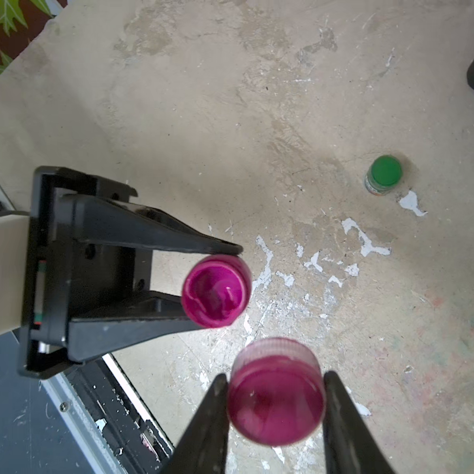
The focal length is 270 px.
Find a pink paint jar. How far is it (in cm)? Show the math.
Location: (275, 395)
Endpoints: (228, 392), (325, 392)
Size in the image = 325 − 228 = 97 px
True size ≈ 3.1 cm
Distance from the camera = focal length × true size ÷ size in the image = 270 × 3.1 ÷ 97 = 8.6 cm
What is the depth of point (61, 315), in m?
0.130
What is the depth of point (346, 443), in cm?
6.4
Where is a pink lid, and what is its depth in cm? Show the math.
Location: (217, 282)
Endpoints: (183, 285), (249, 296)
Size in the image = √((249 − 183)² + (296 − 285)²) = 67 px
True size ≈ 3.0 cm
Distance from the camera = focal length × true size ÷ size in the image = 270 × 3.0 ÷ 67 = 12.1 cm
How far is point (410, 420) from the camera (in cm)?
27.8
